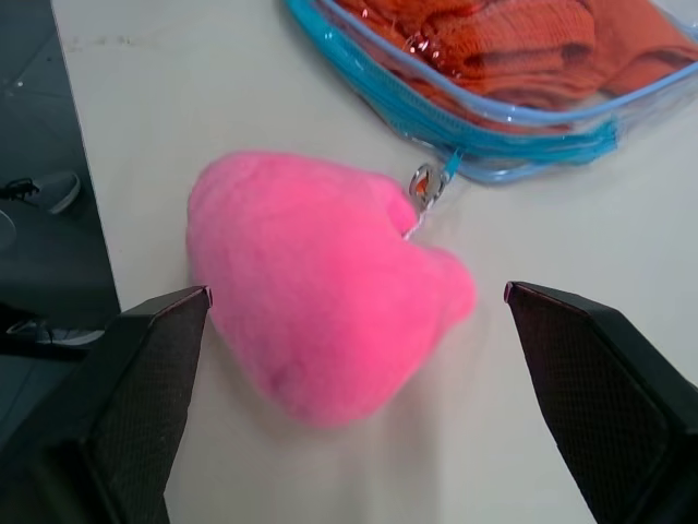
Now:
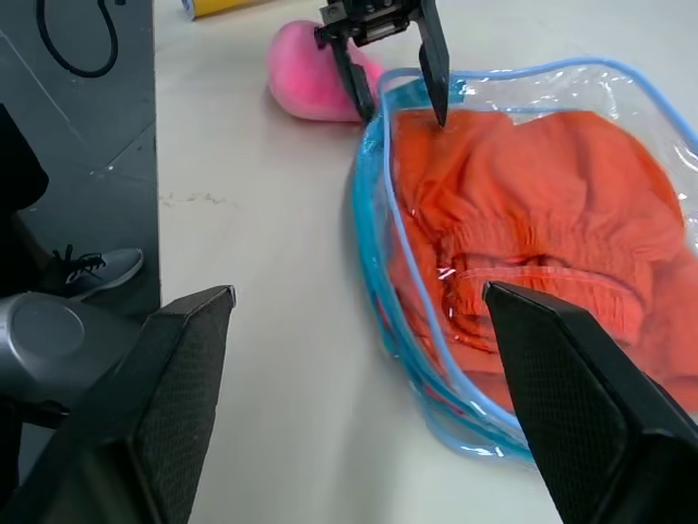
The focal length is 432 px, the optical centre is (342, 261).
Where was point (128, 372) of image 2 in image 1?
on the gripper
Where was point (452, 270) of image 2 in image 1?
moved
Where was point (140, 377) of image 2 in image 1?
on the gripper
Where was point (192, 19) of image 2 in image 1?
out of view
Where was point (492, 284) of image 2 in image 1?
on the gripper
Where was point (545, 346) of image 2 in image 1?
on the gripper
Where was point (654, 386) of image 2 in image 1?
on the gripper
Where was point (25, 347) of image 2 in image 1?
out of view
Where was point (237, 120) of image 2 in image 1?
out of view
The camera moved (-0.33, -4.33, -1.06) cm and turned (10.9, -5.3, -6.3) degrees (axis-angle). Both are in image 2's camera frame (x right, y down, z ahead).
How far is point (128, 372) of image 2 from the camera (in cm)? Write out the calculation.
Match in image 1: it moves with the camera, so can't triangulate
Depth by eye ~ 6.2 cm
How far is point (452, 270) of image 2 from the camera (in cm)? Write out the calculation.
Match in image 1: it moved, so can't triangulate
Depth by eye ~ 22.5 cm
